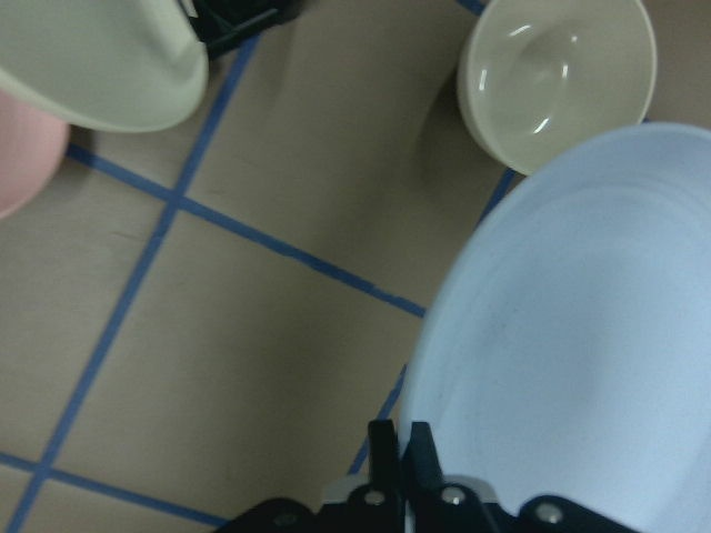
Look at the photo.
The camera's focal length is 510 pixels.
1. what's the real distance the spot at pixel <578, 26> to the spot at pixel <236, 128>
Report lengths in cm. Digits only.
26.5
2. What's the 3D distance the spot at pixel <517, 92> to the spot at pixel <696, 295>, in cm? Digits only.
23.4
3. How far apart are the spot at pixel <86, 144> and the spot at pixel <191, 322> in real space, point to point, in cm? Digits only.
14.1
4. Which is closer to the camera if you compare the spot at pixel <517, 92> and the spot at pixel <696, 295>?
spot at pixel <696, 295>
